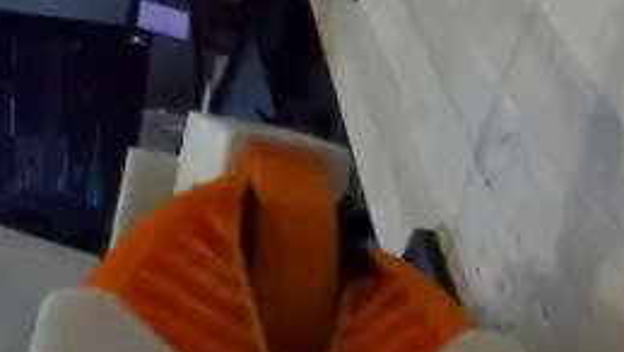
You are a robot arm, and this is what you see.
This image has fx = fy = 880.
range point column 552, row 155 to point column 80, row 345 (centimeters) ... 29
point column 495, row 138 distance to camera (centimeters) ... 45
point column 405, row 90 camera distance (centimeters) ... 59
